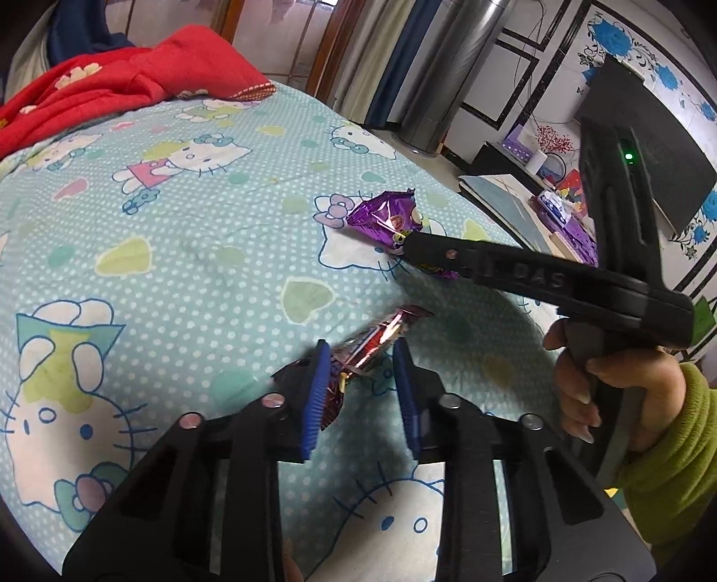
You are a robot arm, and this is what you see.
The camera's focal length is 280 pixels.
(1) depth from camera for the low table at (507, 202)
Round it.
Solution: 0.86 metres.
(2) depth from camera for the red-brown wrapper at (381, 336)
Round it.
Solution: 0.13 metres.
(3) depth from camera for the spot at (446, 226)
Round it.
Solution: 0.25 metres.
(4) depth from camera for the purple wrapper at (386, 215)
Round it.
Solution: 0.18 metres.
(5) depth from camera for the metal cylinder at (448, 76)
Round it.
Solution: 1.63 metres.
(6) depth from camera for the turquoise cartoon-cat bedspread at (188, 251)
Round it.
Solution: 0.13 metres.
